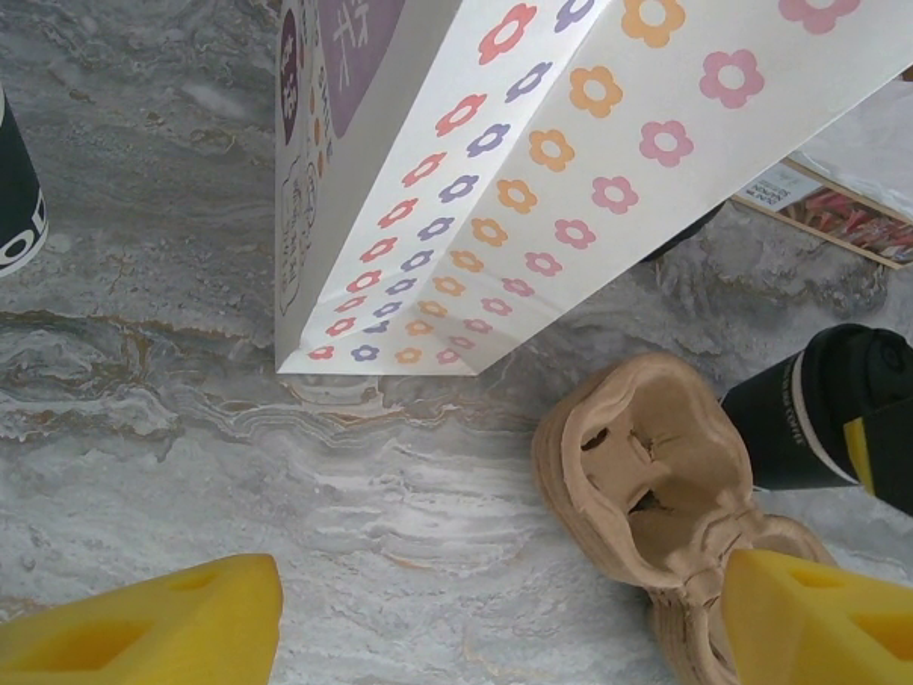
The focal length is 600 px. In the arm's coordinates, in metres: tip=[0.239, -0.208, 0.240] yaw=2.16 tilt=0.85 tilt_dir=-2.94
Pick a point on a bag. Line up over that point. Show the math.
Bag: at (485, 158)
Spot straight below the gripper: (317, 568)
Error right in the picture ~ 0.014 m
Error up in the picture ~ 0.117 m
Picture right, in the arm's axes = (cos(yaw), sin(yaw)) = (cos(2.16), sin(2.16)) = (-0.556, 0.831)
Picture up, in the arm's axes = (-sin(yaw), cos(yaw)) = (-0.831, -0.556)
Move = error right * picture right + error up * picture up = 0.014 * (-0.556, 0.831) + 0.117 * (-0.831, -0.556) = (-0.105, -0.053) m
New position = tip + move = (0.239, -0.208) + (-0.105, -0.053) = (0.134, -0.261) m
Length of the move = sqrt((-0.105)**2 + (-0.053)**2) = 0.118 m
Lined up already (within 0.02 m)? 0.118 >= 0.02, so no
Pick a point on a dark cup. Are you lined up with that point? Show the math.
Dark cup: at (791, 412)
Spot straight below the gripper: (317, 568)
Error right in the picture ~ 0.215 m
Error up in the picture ~ 0.077 m
Picture right, in the arm's axes = (cos(yaw), sin(yaw)) = (cos(2.16), sin(2.16)) = (-0.556, 0.831)
Picture up, in the arm's axes = (-sin(yaw), cos(yaw)) = (-0.831, -0.556)
Move = error right * picture right + error up * picture up = 0.215 * (-0.556, 0.831) + 0.077 * (-0.831, -0.556) = (-0.184, 0.136) m
New position = tip + move = (0.239, -0.208) + (-0.184, 0.136) = (0.055, -0.072) m
Length of the move = sqrt((-0.184)**2 + 0.136**2) = 0.229 m
Lined up (within 0.02 m)? 0.229 >= 0.02, so no
